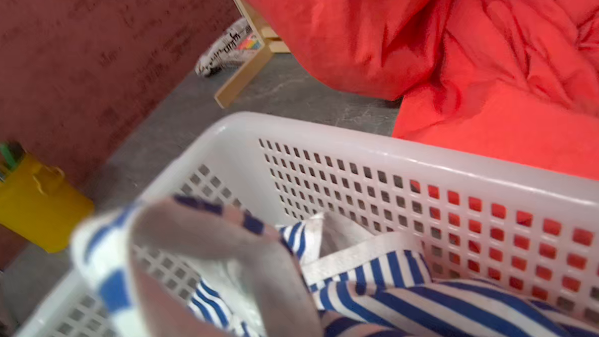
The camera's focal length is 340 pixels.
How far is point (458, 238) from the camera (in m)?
0.194
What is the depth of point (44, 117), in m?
0.596
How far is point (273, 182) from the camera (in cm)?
30.6
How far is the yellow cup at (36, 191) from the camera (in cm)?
45.0
